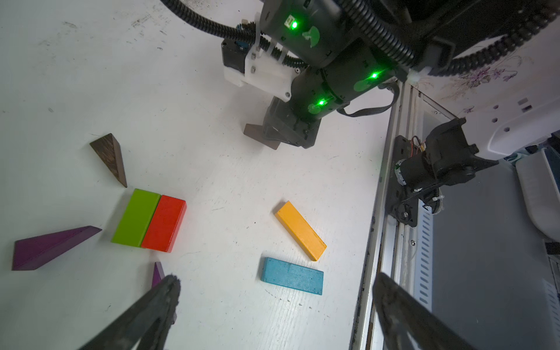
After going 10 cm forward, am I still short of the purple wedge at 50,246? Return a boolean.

False

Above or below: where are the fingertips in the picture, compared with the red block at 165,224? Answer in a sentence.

The fingertips appear below the red block at 165,224 in the picture.

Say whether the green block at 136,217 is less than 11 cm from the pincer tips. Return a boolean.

False

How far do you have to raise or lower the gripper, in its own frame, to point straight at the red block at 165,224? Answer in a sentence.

In gripper coordinates, the vertical correction needed to align with the red block at 165,224 is 7.0 cm down.

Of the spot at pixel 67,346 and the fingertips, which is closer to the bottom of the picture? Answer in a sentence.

The spot at pixel 67,346 is closer to the bottom edge than the fingertips.

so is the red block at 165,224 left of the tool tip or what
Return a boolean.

True

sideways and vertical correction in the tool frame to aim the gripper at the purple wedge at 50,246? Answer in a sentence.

In the gripper's own frame, pointing the fingers straight at the purple wedge at 50,246 calls for a shift of 22.7 cm left and 6.3 cm down.

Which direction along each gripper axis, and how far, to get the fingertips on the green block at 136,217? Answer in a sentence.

Using the gripper's own axes, the move from the fingertips to the green block at 136,217 is 16.4 cm left, 5.9 cm down and 12.0 cm forward.

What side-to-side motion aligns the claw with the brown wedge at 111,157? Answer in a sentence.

For the fingers to line up with the brown wedge at 111,157, the hand should shift 20.9 cm left.

